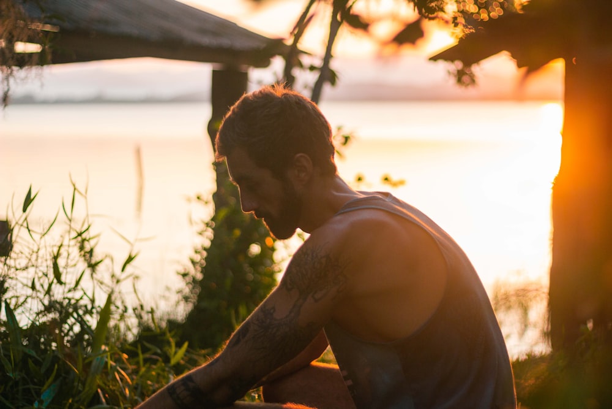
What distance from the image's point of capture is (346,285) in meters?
1.95

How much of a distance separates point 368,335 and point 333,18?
343cm

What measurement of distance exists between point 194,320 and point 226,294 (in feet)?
1.22

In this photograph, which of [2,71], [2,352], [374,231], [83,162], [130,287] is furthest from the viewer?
[83,162]

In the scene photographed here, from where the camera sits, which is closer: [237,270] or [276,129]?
[276,129]

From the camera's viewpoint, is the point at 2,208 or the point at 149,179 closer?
the point at 2,208

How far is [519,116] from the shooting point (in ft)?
191

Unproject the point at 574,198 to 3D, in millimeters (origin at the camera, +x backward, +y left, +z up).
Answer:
(-3928, -1483, 30)

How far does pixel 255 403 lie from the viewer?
6.95 feet

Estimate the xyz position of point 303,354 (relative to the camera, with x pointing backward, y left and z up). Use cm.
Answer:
(-266, 1, -56)

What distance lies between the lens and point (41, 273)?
3.47 metres

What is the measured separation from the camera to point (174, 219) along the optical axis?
10898 mm

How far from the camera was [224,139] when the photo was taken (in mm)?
2186

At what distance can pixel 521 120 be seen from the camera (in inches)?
1998

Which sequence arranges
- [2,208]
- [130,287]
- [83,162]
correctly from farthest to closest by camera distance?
1. [83,162]
2. [2,208]
3. [130,287]

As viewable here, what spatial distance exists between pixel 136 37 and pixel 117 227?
5.55 metres

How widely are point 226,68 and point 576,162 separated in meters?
3.45

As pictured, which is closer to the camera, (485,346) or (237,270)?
(485,346)

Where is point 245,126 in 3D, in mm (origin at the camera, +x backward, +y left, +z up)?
(-2141, 183, 234)

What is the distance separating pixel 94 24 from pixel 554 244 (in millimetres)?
3195

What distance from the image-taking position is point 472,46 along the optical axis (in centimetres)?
407

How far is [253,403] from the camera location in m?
2.12

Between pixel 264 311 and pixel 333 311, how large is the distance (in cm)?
20
